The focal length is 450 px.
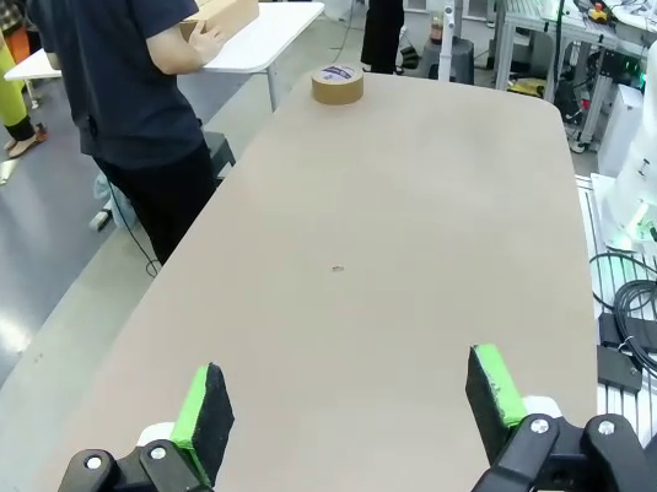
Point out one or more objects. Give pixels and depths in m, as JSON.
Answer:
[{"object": "box", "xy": [221, 11], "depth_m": 1.173}, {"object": "tape roll", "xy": [338, 85], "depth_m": 0.856}]

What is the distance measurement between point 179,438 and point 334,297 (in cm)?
45.1

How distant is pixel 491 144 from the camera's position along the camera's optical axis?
0.78m

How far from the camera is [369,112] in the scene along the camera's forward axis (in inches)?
33.87

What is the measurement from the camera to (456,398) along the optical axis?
0.46 m

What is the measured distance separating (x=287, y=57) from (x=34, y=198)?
2083 millimetres

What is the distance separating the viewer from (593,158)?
7.096 feet

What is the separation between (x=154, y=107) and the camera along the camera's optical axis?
881mm

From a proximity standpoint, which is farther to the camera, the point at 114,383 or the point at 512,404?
the point at 114,383

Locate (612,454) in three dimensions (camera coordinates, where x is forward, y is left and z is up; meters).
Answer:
(0.079, -0.065, -0.048)

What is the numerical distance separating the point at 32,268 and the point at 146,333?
5.733ft

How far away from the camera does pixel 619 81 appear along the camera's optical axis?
1893 mm

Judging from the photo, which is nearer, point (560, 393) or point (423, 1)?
point (560, 393)

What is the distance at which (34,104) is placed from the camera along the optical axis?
2.94 metres

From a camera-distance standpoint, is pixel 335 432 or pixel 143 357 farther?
pixel 143 357

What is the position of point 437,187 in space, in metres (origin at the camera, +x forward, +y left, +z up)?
(0.695, -0.176, 0.094)

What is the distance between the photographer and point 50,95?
10.235ft

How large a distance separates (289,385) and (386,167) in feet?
1.35
